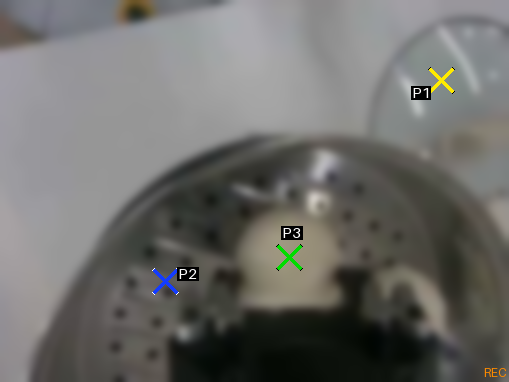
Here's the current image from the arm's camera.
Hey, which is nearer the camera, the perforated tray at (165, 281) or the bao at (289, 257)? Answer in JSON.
{"answer": "bao"}
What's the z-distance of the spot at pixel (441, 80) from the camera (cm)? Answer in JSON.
{"answer_cm": 42.2}
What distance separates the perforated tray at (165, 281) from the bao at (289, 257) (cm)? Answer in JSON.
{"answer_cm": 9.4}
